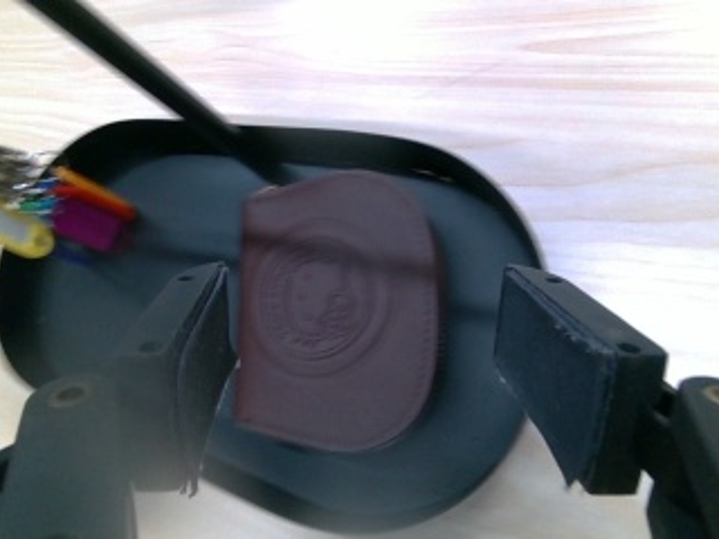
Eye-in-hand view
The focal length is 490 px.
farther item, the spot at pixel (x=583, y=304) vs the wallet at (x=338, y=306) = the wallet at (x=338, y=306)
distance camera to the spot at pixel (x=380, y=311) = 18.4 centimetres
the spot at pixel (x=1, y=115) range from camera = 36.7 centimetres
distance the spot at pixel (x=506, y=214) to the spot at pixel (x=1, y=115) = 39.7 centimetres
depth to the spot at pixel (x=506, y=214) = 19.8 centimetres
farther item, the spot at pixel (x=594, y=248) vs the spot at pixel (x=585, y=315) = the spot at pixel (x=594, y=248)
